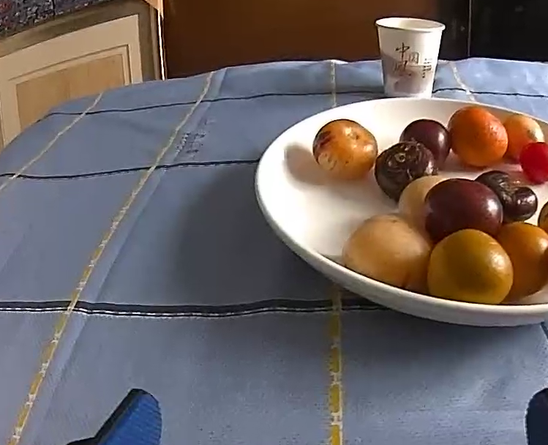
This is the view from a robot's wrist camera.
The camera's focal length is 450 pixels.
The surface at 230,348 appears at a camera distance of 0.21 m.
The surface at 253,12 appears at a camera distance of 1.17 m.
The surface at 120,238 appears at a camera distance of 0.30 m.
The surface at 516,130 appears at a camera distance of 0.31 m.
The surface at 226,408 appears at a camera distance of 0.18 m.
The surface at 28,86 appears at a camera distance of 1.21 m.
